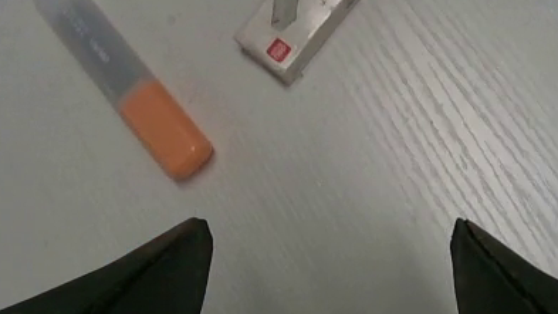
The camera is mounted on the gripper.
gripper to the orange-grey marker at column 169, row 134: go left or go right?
left
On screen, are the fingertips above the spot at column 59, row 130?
no
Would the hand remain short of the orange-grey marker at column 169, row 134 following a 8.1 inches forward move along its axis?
no
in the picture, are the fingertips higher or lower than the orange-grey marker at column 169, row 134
lower
